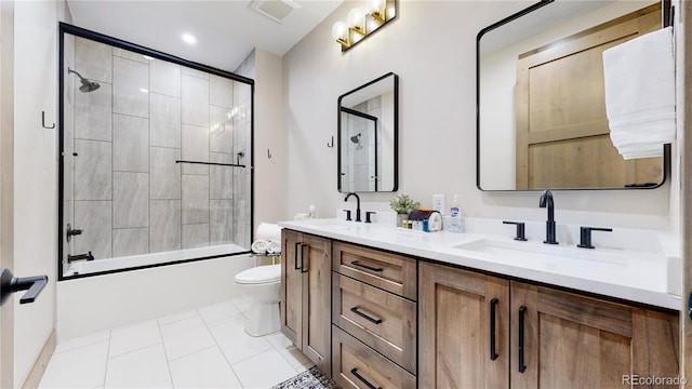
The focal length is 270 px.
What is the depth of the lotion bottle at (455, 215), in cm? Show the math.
Edge pixels: (455, 194), (456, 232)
Real size ~ 20.2 cm
Size in pixels = sqrt((456 - 455)**2 + (232 - 194)**2) = 38 px
Distance = focal length * real size / size in pixels = 270 * 20.2 / 38 = 143.5 cm
